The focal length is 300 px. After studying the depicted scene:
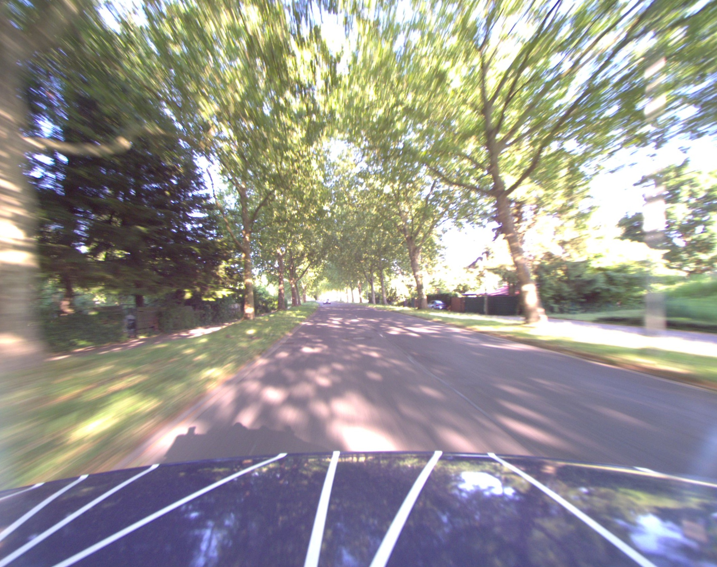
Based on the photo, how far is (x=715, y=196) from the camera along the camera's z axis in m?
30.6

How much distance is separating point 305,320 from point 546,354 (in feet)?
50.3

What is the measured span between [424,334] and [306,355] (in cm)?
584

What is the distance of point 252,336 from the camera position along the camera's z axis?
12.0 meters

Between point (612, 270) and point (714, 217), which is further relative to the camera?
point (714, 217)

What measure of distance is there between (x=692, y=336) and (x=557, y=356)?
8961mm

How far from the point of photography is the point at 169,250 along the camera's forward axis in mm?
15801

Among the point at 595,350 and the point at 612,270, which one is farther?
the point at 612,270

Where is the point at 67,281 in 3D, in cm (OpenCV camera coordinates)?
(-1206, -7, 1160)

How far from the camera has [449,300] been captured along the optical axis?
3768cm

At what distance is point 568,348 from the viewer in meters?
8.37

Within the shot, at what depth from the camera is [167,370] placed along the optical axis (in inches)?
243

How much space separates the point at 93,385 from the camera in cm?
485

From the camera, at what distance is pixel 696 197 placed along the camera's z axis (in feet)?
104

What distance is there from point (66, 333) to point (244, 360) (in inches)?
391

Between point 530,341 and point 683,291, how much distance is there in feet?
53.9

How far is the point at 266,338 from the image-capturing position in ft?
37.6

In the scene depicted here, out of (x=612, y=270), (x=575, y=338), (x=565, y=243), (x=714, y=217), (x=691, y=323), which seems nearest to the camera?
(x=575, y=338)

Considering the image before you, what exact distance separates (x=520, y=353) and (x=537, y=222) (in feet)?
58.6

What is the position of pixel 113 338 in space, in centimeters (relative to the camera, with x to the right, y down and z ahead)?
(-1226, 274, 1397)

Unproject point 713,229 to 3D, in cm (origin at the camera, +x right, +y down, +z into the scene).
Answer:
(3727, -559, 3530)

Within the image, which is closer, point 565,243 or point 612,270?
point 565,243

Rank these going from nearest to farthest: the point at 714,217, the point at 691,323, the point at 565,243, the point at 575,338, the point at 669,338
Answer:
the point at 575,338 → the point at 669,338 → the point at 691,323 → the point at 565,243 → the point at 714,217
